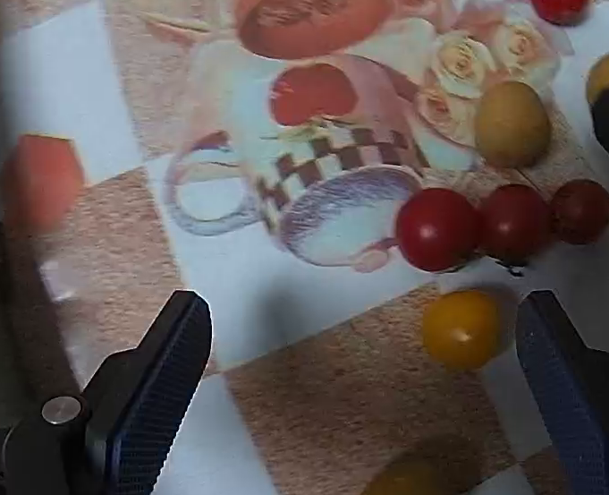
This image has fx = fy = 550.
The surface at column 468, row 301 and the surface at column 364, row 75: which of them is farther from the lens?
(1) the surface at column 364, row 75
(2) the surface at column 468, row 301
(1) the surface at column 364, row 75
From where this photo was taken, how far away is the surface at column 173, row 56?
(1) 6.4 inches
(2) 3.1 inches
(1) 6.4 inches
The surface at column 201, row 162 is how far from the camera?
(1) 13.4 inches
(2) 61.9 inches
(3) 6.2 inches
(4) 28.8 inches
(3) 6.2 inches
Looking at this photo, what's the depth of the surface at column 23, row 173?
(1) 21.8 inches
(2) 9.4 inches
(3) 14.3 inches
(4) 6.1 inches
(4) 6.1 inches
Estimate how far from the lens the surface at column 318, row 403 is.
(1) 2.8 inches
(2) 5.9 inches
(2) 5.9 inches
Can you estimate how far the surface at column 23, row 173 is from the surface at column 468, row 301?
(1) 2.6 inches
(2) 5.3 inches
(2) 5.3 inches
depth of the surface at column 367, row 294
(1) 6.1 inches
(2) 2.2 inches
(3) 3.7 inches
(1) 6.1 inches
